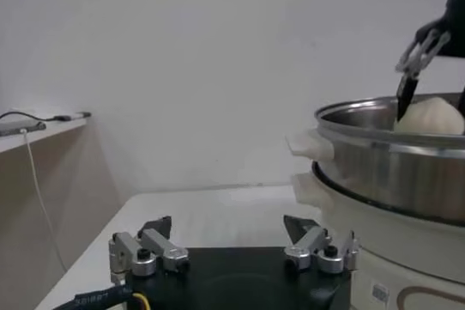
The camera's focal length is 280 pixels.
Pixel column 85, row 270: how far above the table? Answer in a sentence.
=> Its height is 0 millimeters.
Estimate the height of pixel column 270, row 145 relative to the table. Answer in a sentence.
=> It's 99 millimeters up.
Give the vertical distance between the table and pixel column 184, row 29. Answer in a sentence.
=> Its height is 381 millimeters.
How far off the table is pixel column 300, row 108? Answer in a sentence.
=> It's 181 millimeters up.
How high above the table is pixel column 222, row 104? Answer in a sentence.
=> Its height is 206 millimeters.
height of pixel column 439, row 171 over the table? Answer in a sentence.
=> It's 197 millimeters up.
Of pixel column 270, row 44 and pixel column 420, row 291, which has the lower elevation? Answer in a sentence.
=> Pixel column 420, row 291 is lower.
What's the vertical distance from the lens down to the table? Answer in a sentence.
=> It's 289 millimeters up.
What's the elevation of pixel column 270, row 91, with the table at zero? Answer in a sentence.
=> It's 226 millimeters up.
